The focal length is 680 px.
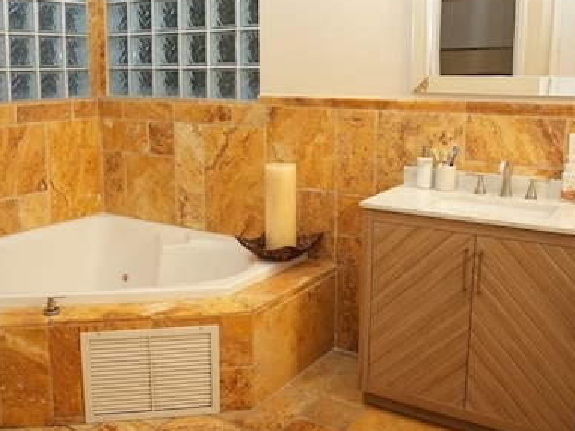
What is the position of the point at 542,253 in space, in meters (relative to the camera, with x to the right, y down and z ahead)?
(0.79, 0.12, 2.19)

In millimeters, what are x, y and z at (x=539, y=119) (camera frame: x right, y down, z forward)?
(913, -351, 2536)

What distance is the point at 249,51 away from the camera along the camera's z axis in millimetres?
3214

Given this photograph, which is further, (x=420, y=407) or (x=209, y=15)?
(x=209, y=15)

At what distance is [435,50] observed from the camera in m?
2.69

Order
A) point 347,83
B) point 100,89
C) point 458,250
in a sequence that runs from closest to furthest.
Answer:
point 458,250
point 347,83
point 100,89

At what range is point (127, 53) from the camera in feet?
11.8

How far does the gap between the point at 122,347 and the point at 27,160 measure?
4.50 ft

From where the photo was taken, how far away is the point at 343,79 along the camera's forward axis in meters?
2.94

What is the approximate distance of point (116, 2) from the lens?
359 centimetres

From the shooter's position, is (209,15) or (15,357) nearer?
(15,357)

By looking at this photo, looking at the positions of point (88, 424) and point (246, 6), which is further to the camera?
point (246, 6)

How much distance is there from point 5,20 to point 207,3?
991 millimetres

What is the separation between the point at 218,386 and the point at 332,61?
1.44 m

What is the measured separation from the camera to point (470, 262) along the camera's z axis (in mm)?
2316

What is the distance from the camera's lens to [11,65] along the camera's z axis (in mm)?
3248

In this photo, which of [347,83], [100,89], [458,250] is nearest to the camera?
[458,250]

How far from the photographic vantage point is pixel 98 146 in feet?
12.3

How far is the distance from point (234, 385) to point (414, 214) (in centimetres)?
91

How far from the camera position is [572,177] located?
2467mm

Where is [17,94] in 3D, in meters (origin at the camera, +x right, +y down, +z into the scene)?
(-1.36, -0.61, 3.30)

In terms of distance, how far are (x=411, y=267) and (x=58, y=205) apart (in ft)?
6.57

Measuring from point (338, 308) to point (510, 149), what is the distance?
103 centimetres
